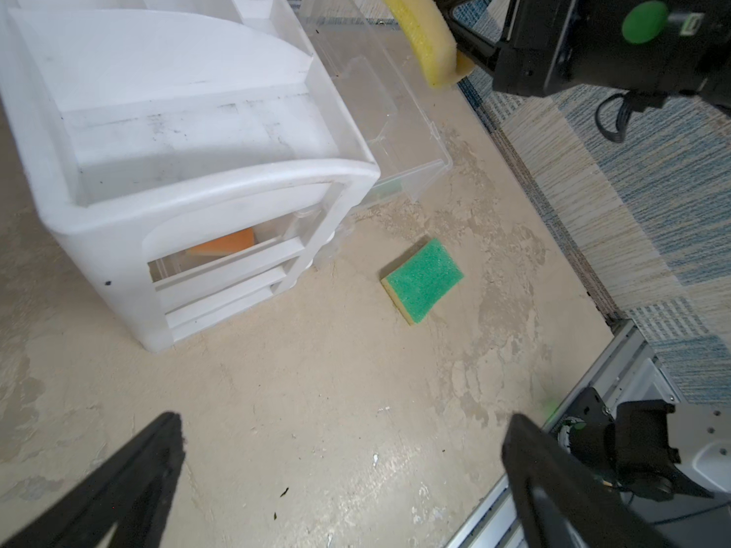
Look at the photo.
<question>With respect to the green sponge seen at column 425, row 280, what is the relative position of the white drawer chest seen at column 176, row 125 along the camera's left/right, up/down and forward/back axes?
[A] right by 8.2 in / up by 4.4 in / back by 10.6 in [B] right by 8.2 in / down by 4.4 in / back by 10.6 in [C] left by 8.2 in / down by 4.4 in / back by 10.6 in [D] left by 8.2 in / up by 4.4 in / back by 10.6 in</question>
<answer>D</answer>
<question>Find the yellow sponge seen at column 417, row 12 in the image. Is the white drawer chest to the right or left of it?
[A] left [B] right</question>
<answer>A</answer>
<question>Given the white drawer chest, is the yellow sponge seen at column 417, row 12 down or up from it in the picture?
[A] down [B] up</question>
<answer>B</answer>
<question>The yellow sponge seen at column 417, row 12 is fixed in place. Closer to the camera or farther from it: which way does the green sponge seen at column 425, row 280 have to go to reach it?
[A] farther [B] closer</question>
<answer>B</answer>
